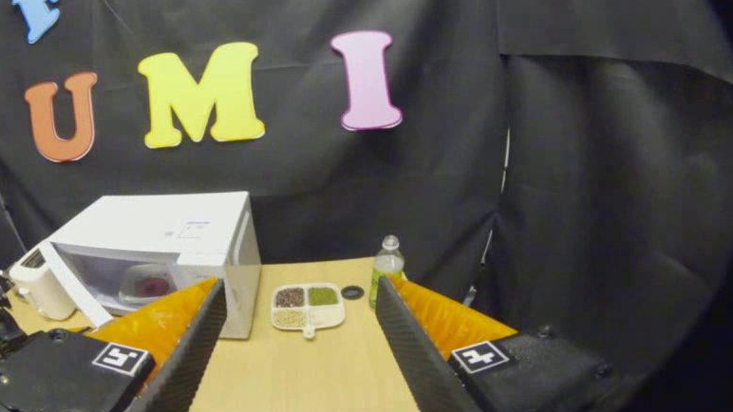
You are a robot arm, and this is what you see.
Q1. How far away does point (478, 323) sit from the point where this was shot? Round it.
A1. Maybe 11 cm.

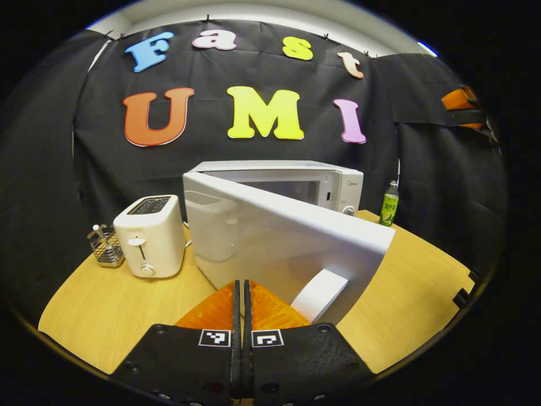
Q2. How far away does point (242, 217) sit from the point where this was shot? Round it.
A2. Maybe 18 cm.

